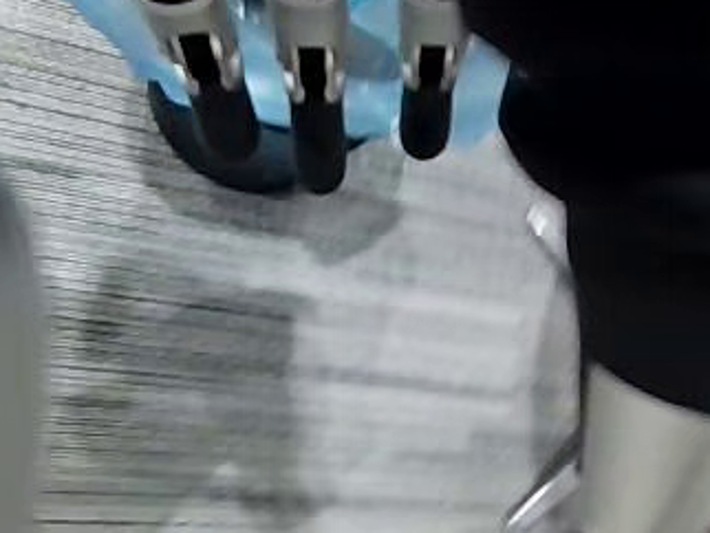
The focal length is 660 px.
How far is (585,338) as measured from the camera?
73 millimetres

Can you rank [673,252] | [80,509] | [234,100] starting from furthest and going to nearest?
1. [80,509]
2. [234,100]
3. [673,252]

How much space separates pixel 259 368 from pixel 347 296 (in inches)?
4.13

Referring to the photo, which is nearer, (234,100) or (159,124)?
(234,100)

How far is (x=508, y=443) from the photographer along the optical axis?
66.3 cm

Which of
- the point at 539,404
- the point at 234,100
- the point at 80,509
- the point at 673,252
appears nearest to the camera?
the point at 673,252

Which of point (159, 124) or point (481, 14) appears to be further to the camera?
point (159, 124)

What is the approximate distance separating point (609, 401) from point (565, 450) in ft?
2.188

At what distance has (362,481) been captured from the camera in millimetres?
611

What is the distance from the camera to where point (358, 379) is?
61.9 cm

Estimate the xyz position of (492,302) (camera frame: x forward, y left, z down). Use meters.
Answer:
(0.674, -0.142, 0.037)

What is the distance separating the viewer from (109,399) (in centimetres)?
54.7

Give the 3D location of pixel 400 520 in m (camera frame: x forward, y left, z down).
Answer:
(0.618, -0.044, 0.239)

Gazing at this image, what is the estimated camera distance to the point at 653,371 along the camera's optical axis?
67mm

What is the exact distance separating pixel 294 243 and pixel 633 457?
1.796 ft

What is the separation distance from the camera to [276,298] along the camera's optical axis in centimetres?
60.2

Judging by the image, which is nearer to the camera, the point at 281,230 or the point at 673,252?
the point at 673,252

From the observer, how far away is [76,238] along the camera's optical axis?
552mm

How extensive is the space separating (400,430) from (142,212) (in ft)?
0.994

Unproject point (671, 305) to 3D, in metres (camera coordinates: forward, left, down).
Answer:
(0.061, -0.030, 0.004)

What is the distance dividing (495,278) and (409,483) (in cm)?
22.1

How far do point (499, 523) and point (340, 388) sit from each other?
21.6cm

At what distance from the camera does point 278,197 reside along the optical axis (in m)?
0.614
